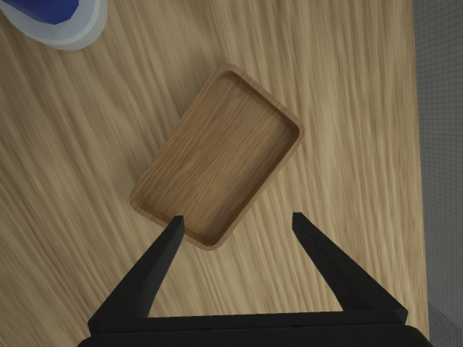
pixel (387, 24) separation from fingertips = 30 centimeters
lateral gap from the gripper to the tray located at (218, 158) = Left: 2 centimeters
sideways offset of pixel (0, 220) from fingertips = Left: 28 centimeters
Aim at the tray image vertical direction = Up
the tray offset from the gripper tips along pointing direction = 10 centimeters
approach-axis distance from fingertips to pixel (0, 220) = 7 centimeters
